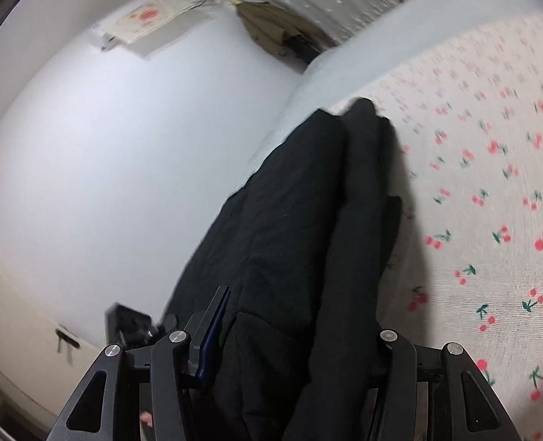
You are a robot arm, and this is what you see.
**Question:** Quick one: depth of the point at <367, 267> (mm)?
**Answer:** 92mm

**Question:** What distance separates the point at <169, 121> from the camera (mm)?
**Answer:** 1381mm

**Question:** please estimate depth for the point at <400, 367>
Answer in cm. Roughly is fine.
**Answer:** 5cm

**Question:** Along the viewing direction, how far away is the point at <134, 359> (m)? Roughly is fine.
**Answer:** 0.06m

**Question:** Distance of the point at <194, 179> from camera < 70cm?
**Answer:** no

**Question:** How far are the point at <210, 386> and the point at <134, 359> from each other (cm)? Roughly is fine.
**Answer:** 3cm

